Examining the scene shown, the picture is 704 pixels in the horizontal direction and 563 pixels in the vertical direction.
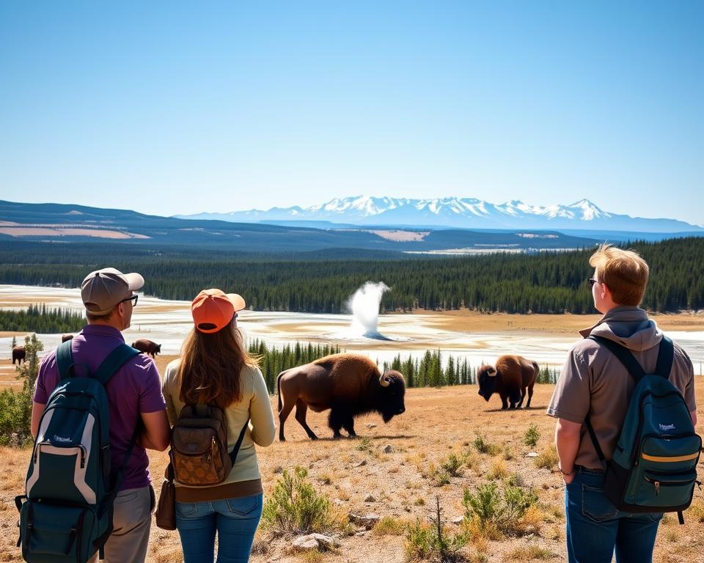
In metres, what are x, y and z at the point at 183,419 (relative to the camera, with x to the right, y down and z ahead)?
(-0.94, 0.77, 3.83)

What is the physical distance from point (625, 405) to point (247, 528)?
7.28 feet

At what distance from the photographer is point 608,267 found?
12.6 ft

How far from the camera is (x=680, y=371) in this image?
376cm

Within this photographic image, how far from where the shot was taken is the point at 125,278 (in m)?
4.20

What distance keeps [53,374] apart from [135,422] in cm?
54

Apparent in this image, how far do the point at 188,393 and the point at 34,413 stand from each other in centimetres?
90

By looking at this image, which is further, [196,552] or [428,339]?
[428,339]

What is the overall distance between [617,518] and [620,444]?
455mm

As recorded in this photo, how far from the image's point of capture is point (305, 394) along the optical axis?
48.3 feet

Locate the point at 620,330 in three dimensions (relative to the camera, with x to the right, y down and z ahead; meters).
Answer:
(1.45, 0.27, 3.70)

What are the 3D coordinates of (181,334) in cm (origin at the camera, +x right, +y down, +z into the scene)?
(-1637, 510, 6588)

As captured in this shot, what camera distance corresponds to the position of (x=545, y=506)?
7.58 meters

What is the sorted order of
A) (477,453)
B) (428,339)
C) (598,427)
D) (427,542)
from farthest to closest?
(428,339) > (477,453) > (427,542) > (598,427)

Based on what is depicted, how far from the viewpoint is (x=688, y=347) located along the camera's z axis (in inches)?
2250

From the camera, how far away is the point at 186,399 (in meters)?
3.90

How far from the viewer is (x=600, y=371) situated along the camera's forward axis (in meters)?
3.67

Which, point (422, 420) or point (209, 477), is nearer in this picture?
point (209, 477)

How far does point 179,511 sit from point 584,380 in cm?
239

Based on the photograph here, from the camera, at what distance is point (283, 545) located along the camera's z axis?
677 cm

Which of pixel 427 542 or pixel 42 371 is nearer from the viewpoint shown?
pixel 42 371

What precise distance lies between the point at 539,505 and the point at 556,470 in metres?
1.71

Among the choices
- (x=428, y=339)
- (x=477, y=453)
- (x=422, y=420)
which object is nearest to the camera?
(x=477, y=453)
